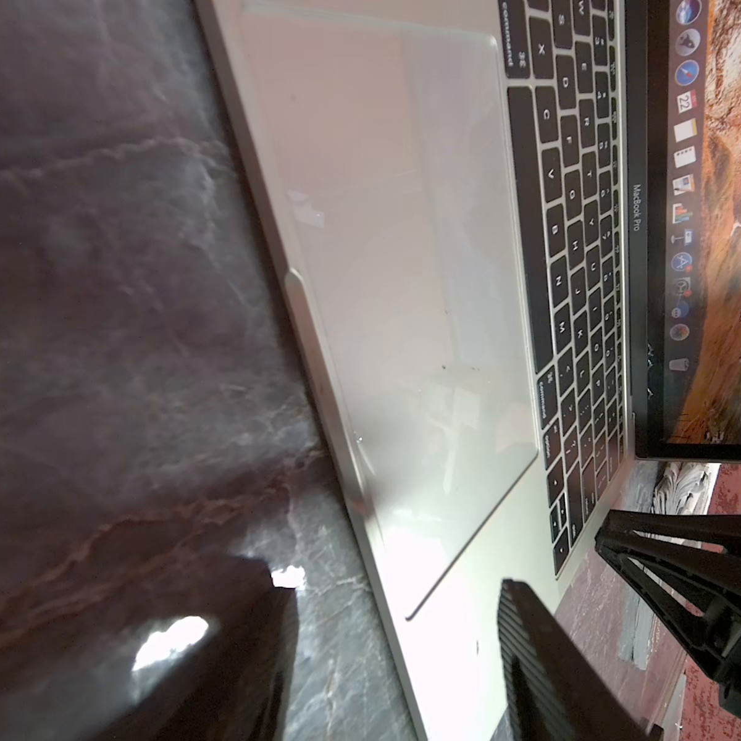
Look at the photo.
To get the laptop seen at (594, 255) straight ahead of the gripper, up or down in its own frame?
up
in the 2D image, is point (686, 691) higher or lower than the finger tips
lower
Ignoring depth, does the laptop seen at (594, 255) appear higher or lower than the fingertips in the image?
higher
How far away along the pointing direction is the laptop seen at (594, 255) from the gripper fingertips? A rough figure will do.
~13 centimetres
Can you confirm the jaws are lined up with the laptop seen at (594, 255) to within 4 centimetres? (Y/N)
N
